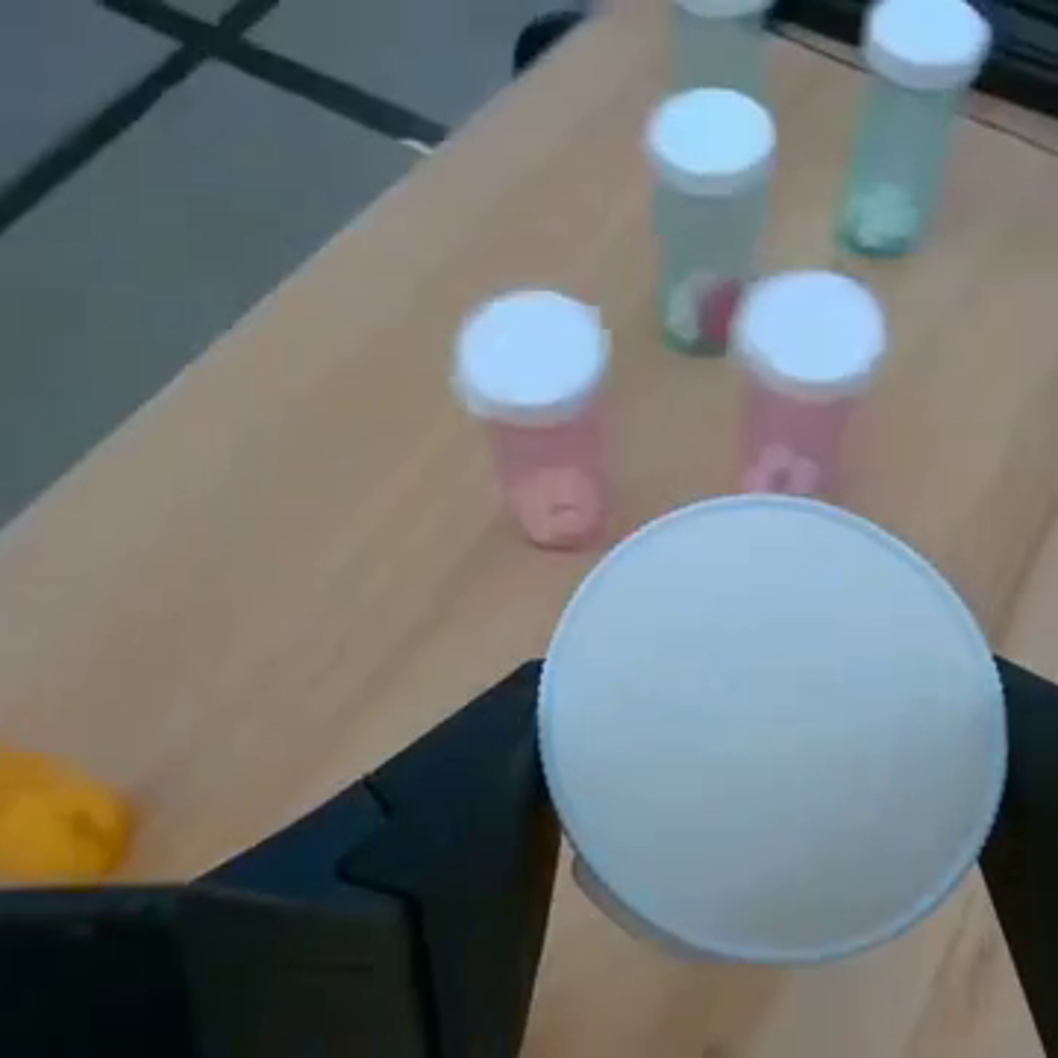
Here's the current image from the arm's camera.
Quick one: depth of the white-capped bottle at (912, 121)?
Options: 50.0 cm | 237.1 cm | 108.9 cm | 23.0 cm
23.0 cm
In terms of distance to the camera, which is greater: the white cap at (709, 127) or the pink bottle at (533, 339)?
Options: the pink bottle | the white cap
the white cap
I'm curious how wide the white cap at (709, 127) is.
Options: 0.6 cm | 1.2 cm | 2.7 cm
2.7 cm
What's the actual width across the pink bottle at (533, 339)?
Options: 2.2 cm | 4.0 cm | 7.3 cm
2.2 cm
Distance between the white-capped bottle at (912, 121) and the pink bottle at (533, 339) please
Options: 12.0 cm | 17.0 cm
12.0 cm
